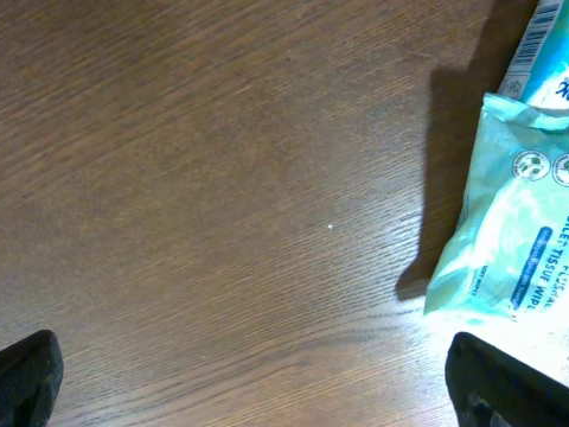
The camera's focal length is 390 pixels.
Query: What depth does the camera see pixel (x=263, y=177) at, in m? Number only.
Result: 0.208
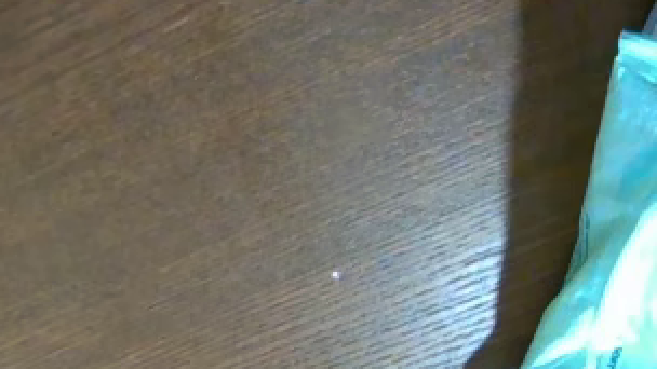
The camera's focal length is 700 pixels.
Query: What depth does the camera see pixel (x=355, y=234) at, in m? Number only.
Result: 0.218
